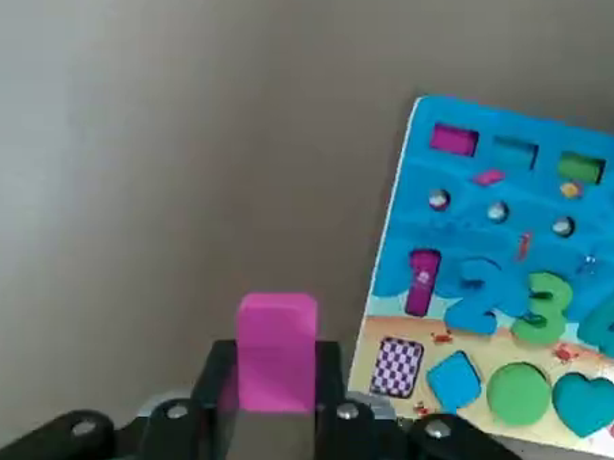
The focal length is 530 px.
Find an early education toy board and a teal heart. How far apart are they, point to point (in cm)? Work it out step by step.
Early education toy board: at (553, 299), depth ≈ 28.6 cm
Teal heart: at (586, 402), depth ≈ 29.5 cm
Offset in the image plane ≈ 6.5 cm
Depth offset = 29.5 − 28.6 = 0.9 cm
Distance = √(offset in the image plane² + depth offset²) = √(6.5² + 0.9²) = 6.6 cm
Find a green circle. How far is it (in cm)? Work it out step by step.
Location: (519, 391)
Edge pixels: (486, 394), (550, 394)
Size in pixels = 550 − 486 = 64 px
Physical size ≈ 3.6 cm
Depth = focal length × physical size ÷ size in pixels = 530 × 3.6 ÷ 64 = 29.8 cm
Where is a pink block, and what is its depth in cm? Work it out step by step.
Location: (275, 320)
Edge pixels: (277, 293), (277, 411)
Size in pixels = 411 − 293 = 118 px
Physical size ≈ 3.4 cm
Depth = focal length × physical size ÷ size in pixels = 530 × 3.4 ÷ 118 = 15.3 cm
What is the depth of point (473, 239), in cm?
28.6
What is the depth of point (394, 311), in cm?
29.1
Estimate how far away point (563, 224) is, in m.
0.290
